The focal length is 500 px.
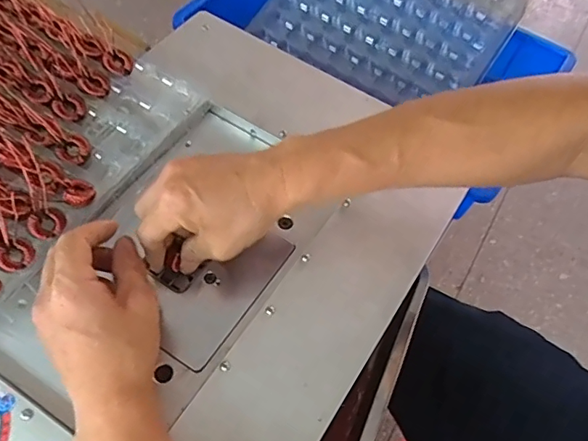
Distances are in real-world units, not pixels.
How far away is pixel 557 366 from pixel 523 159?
289mm

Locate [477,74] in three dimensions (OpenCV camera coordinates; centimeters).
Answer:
(22.9, -18.0, 63.3)

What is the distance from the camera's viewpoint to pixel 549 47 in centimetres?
64.4

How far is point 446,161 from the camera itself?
355mm

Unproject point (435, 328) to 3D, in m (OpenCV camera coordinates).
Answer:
(0.167, 0.128, 0.579)

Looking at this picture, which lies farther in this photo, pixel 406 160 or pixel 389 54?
pixel 389 54

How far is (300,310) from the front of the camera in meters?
0.39

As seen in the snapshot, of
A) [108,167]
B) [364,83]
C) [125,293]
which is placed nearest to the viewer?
[125,293]

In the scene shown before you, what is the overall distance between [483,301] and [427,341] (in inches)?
28.47

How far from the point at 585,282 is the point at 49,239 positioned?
1.29 meters

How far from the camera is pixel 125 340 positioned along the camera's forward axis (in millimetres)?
315

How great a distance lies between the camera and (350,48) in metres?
0.64

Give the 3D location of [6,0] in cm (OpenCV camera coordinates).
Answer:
(-27.8, -21.2, 50.0)

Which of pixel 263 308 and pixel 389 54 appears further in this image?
pixel 389 54

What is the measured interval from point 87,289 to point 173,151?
0.637 feet

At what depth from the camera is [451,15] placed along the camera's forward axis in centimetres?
64.3

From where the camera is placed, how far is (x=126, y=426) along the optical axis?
0.29 meters

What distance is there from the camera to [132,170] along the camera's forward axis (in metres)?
0.44

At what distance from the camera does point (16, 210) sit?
0.39 meters

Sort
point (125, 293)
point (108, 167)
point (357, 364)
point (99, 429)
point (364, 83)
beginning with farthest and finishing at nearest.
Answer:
point (364, 83) > point (108, 167) > point (357, 364) > point (125, 293) > point (99, 429)

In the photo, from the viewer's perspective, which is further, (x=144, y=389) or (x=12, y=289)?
(x=12, y=289)

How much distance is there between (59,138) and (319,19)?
1.235 feet

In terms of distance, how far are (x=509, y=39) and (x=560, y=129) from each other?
1.214 ft
